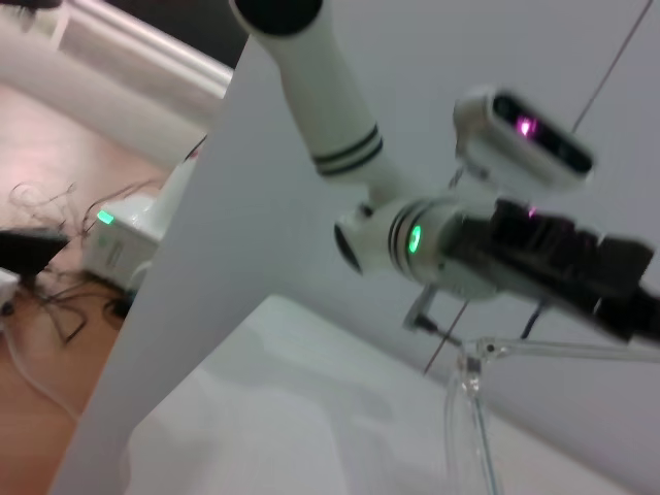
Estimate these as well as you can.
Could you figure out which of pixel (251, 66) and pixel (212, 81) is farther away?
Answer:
pixel (212, 81)
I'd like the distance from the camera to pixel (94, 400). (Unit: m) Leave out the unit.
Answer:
0.88
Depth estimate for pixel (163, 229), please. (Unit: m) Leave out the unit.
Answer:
2.01
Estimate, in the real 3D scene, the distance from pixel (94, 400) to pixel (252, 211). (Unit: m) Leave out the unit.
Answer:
0.36
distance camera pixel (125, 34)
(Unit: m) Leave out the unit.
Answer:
3.64
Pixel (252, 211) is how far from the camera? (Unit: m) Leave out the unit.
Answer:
0.78
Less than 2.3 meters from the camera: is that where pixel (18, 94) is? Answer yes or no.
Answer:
no
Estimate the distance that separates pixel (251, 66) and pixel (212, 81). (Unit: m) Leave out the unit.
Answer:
3.11
